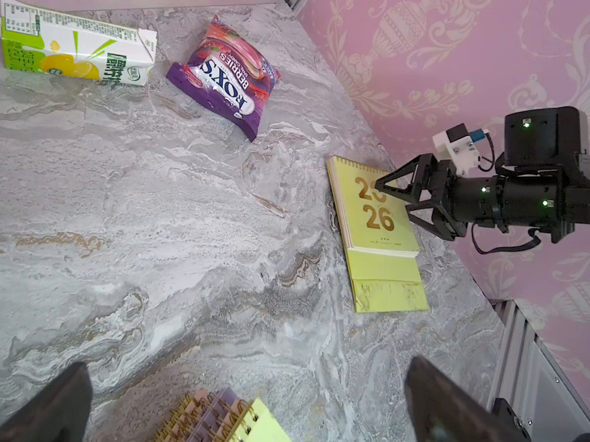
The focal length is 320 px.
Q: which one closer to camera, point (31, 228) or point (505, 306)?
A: Closer: point (31, 228)
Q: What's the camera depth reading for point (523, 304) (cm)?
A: Somewhere near 70.5 centimeters.
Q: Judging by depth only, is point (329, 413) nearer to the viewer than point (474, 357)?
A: yes
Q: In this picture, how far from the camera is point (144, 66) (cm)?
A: Approximately 31.8 centimeters.
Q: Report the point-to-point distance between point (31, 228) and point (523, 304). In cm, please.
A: Somewhere around 81.4 centimeters.
